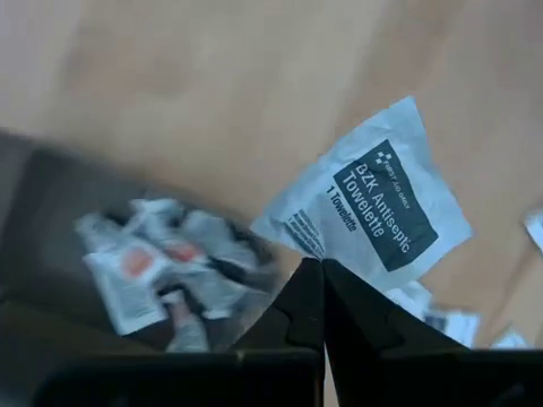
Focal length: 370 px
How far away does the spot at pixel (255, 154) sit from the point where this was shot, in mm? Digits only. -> 265
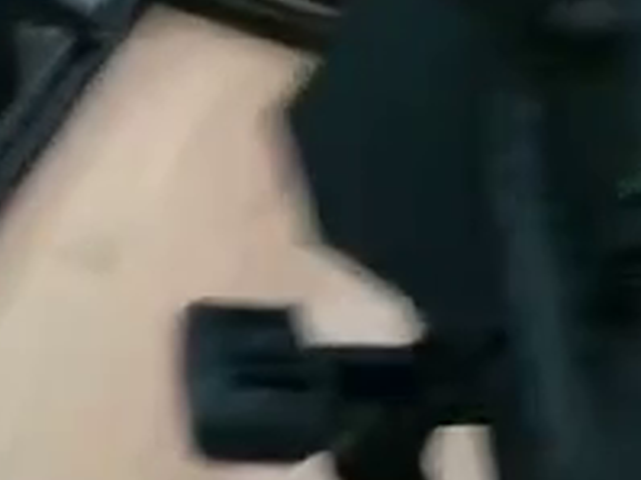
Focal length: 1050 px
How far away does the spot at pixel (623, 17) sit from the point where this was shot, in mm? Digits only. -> 168
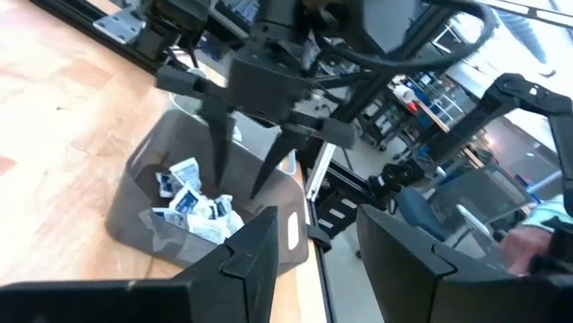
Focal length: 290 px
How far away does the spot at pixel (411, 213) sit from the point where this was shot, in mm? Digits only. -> 2016
